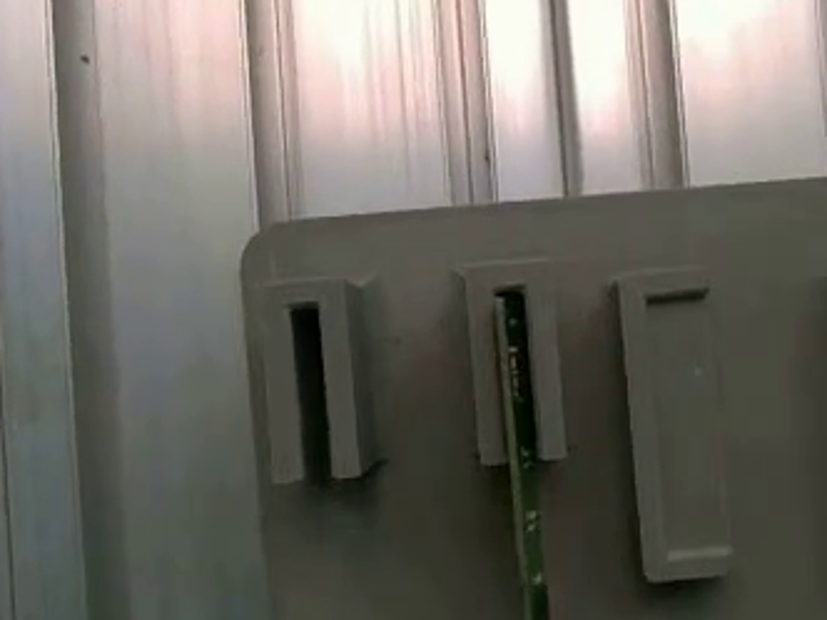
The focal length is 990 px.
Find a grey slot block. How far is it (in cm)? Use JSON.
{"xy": [663, 305], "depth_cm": 18.8}
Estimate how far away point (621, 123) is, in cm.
20.6
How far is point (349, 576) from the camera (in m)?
0.19
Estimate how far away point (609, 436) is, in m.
0.19
